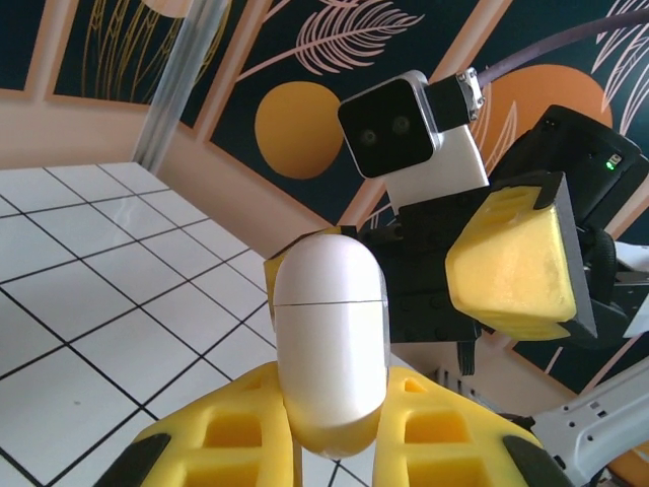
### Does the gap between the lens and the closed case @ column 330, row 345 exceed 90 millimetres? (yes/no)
no

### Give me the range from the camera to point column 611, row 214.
It's roughly 24 centimetres from the lens.

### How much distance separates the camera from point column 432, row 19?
64 centimetres, roughly.

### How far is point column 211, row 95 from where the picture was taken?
Close to 78 centimetres.

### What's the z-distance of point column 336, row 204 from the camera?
76 centimetres, roughly.

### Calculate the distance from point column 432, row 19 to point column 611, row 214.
Estimated: 52 centimetres.

